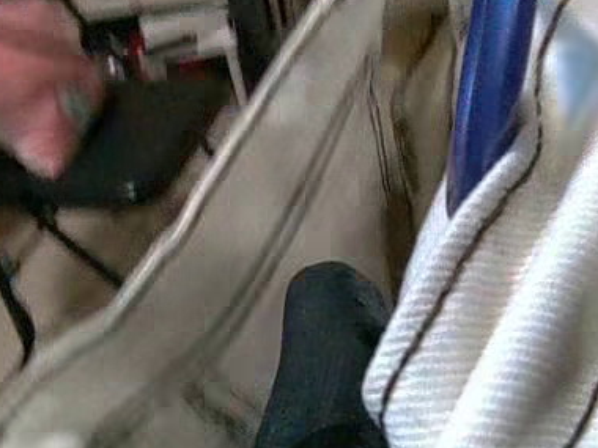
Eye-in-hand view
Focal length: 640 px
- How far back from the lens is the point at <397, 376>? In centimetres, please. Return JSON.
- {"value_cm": 6.0}
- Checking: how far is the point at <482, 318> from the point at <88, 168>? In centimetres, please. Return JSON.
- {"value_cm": 90.4}
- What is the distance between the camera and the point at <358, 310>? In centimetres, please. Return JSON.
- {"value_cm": 7.2}
